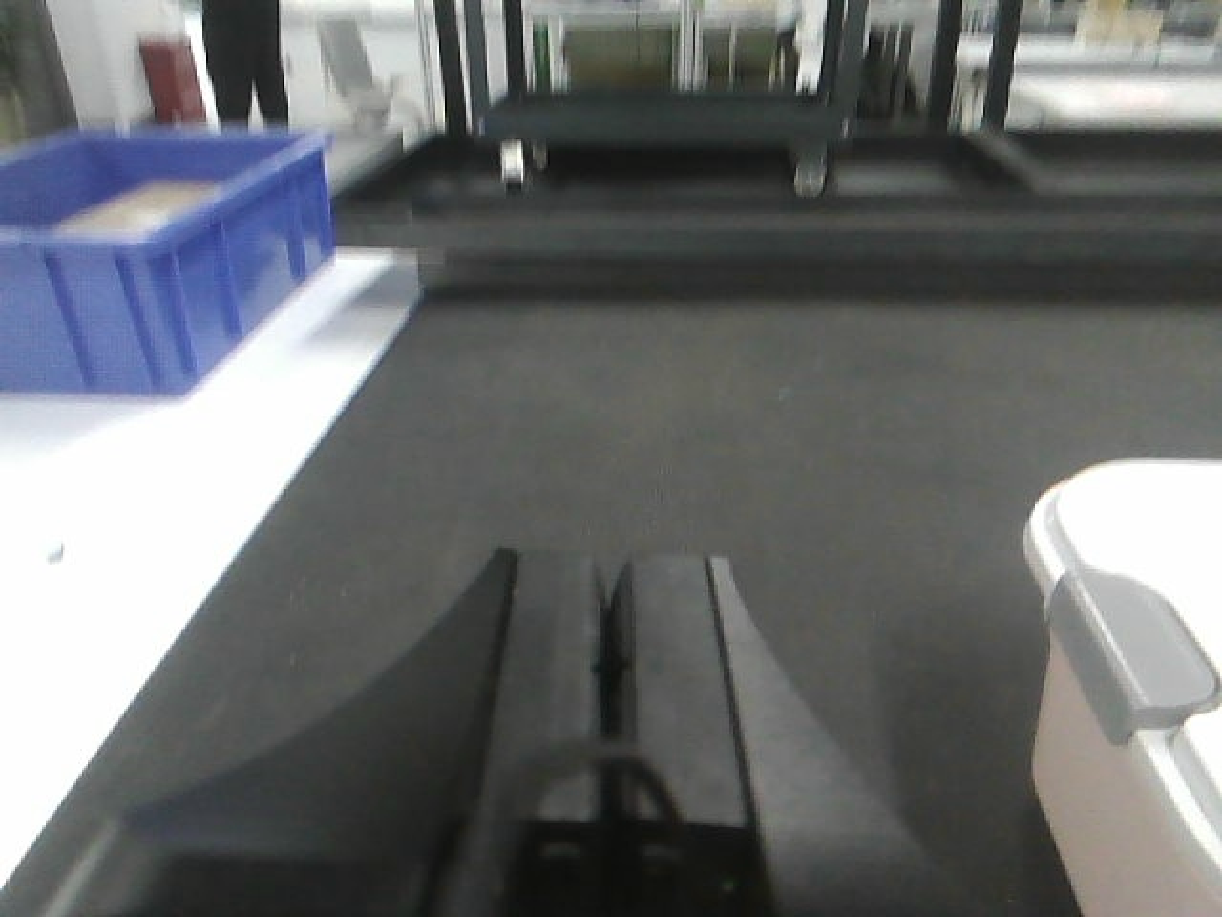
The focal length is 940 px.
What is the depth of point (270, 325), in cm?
97.4
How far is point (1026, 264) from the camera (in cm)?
99.7
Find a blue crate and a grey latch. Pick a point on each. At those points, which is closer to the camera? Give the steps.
Blue crate: pixel (104, 314), depth ≈ 80.3 cm
Grey latch: pixel (1142, 673), depth ≈ 27.4 cm
Comparison: 27.4 < 80.3
Closer to the camera: grey latch
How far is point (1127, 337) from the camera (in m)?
0.857
